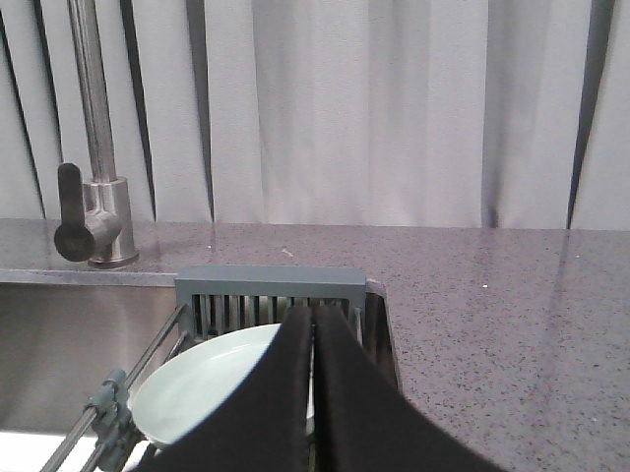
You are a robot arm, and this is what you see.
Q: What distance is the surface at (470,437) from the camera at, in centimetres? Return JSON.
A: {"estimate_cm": 28.8}
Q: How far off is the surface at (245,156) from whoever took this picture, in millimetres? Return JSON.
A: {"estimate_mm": 622}
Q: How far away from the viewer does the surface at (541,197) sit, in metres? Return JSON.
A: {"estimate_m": 0.629}
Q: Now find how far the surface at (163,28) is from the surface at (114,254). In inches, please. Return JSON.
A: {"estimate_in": 11.1}
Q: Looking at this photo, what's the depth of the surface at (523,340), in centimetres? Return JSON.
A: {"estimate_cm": 39.5}
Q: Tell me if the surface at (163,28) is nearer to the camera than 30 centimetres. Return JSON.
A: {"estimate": false}
